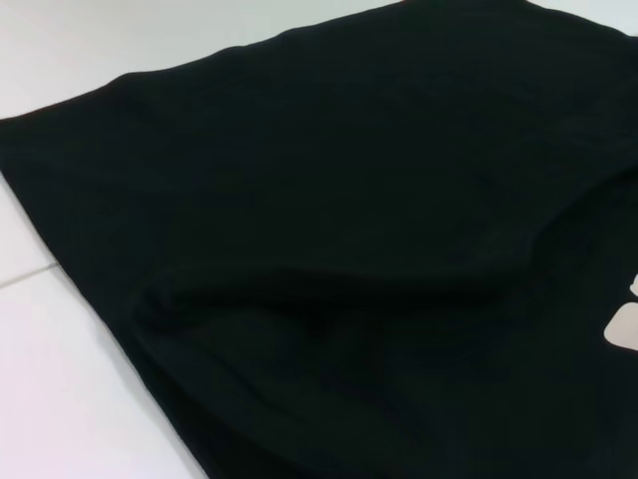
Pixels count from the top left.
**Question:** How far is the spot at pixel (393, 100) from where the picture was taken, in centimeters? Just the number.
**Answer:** 47.2

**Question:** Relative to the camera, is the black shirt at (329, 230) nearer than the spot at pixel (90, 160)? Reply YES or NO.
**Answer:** YES

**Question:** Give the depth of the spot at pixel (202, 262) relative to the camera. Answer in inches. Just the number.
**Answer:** 12.9

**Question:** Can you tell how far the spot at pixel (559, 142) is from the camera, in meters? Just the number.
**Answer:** 0.424

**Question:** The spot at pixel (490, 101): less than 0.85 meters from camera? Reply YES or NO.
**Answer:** YES

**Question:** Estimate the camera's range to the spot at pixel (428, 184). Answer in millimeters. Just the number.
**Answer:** 388

